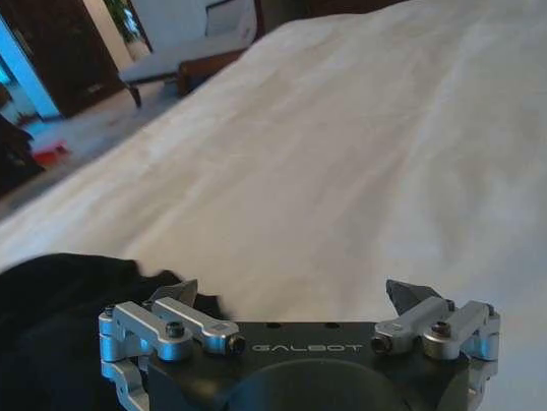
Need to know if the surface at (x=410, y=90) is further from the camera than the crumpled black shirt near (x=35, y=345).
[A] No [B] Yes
[B] Yes
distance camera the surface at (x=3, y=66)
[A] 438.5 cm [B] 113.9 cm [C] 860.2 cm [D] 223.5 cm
[A] 438.5 cm
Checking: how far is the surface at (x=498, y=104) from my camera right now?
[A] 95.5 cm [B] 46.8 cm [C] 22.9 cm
[B] 46.8 cm
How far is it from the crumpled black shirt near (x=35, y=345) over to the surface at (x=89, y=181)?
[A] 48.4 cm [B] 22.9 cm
[A] 48.4 cm
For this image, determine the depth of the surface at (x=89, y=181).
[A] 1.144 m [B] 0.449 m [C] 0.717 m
[C] 0.717 m
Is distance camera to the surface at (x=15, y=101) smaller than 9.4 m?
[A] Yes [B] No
[A] Yes
